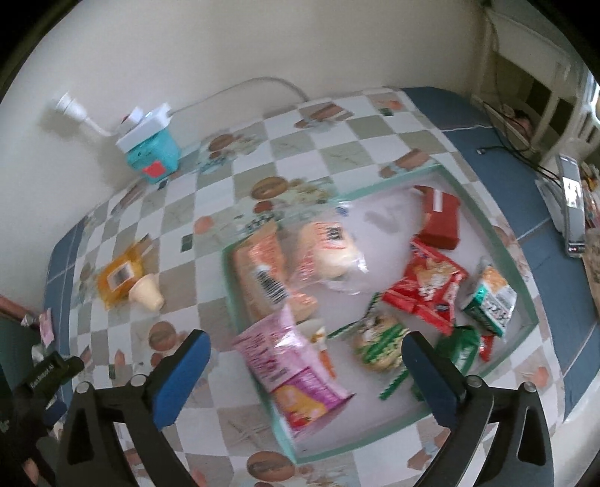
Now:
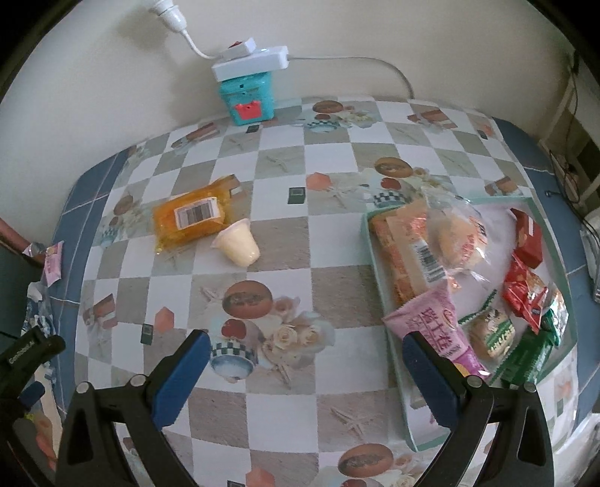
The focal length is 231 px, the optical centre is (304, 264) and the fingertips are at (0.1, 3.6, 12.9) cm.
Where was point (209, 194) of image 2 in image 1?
[126, 259]
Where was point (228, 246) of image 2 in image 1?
[139, 299]
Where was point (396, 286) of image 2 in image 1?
[252, 311]
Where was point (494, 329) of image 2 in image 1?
[376, 338]
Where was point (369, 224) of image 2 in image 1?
[227, 258]
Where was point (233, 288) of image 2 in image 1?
[153, 329]
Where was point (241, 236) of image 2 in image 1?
[145, 289]
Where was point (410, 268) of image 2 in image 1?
[256, 293]
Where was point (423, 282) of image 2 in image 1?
[268, 305]
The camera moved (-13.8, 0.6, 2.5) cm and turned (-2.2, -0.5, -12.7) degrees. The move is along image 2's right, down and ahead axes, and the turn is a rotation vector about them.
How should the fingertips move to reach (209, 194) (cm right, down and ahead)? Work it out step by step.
Match in image 1: (126, 259)
Lens distortion: too large to triangulate
Depth ≈ 22.8 cm
Right of the camera ≈ -10.2 cm
Down from the camera ≈ -7.6 cm
From the fingertips = (right, down, depth) - fingertips = (-10.2, -7.6, 22.8) - (0.1, 3.6, 12.9) = (-10.3, -11.2, 9.9) cm
Between the fingers? no
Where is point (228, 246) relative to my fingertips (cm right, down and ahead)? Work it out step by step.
Match in image 1: (139, 299)
Lens distortion: too large to triangulate
Depth ≈ 20.7 cm
Right of the camera ≈ -7.0 cm
Down from the camera ≈ -1.7 cm
From the fingertips = (right, down, depth) - fingertips = (-7.0, -1.7, 20.7) - (0.1, 3.6, 12.9) = (-7.1, -5.3, 7.8) cm
Between the fingers? no
